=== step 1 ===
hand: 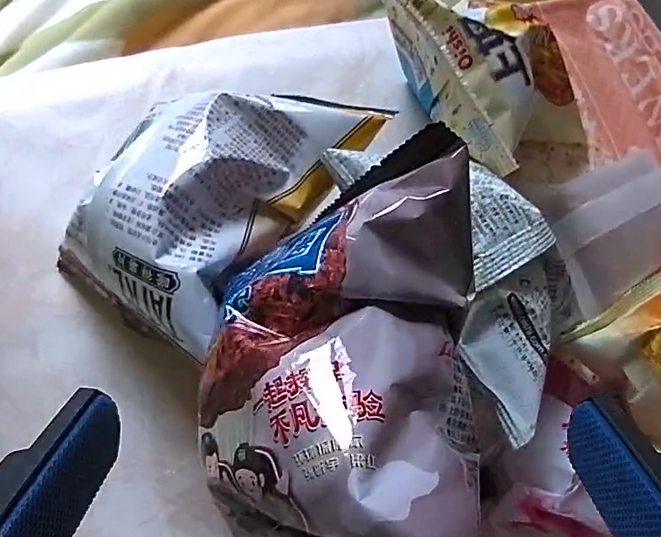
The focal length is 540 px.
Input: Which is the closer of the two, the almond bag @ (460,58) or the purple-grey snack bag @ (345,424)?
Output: The purple-grey snack bag
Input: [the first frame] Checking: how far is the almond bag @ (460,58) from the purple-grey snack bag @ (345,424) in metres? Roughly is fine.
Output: 0.18 m
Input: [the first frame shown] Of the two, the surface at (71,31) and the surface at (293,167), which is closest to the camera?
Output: The surface at (293,167)
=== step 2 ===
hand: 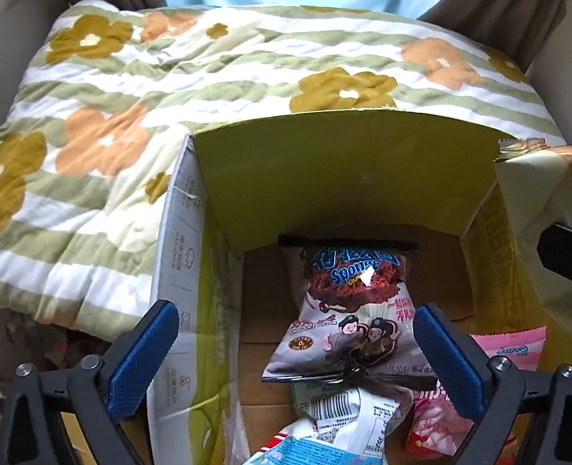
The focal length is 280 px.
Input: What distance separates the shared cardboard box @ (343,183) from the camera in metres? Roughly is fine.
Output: 0.21 m
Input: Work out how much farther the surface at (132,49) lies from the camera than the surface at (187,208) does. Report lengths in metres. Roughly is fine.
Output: 0.49 m
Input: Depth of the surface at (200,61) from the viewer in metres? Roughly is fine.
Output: 0.64 m
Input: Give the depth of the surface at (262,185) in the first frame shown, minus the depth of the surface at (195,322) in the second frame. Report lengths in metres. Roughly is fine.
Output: 0.04 m
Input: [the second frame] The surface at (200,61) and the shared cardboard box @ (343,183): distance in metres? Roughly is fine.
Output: 0.68 m
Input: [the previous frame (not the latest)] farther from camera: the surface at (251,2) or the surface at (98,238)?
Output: The surface at (251,2)
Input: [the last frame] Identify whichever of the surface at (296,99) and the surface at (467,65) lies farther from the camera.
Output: The surface at (467,65)
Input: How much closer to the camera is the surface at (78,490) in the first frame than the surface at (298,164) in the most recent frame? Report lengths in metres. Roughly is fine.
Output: 0.10 m
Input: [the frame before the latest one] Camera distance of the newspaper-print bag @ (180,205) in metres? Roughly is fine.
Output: 0.18 m
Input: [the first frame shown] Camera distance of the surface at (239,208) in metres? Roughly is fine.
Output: 0.19 m
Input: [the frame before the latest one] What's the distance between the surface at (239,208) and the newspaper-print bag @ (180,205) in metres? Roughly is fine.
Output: 0.02 m
